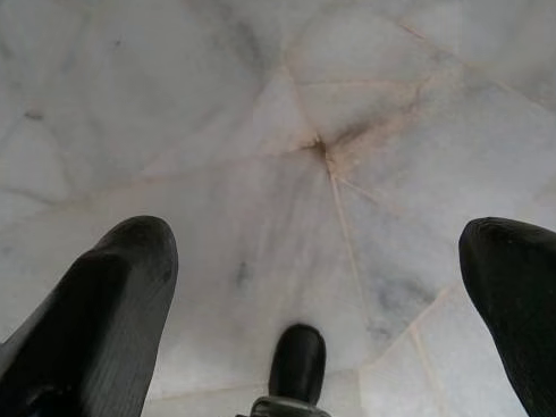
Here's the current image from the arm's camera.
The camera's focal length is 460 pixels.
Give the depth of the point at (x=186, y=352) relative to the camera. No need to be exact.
Looks like 26 inches.
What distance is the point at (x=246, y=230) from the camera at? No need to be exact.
Around 27 inches.
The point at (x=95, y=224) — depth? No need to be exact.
It's 28 inches away.
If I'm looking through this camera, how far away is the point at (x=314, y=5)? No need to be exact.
Approximately 28 inches.
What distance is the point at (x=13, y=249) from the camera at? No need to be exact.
About 28 inches.
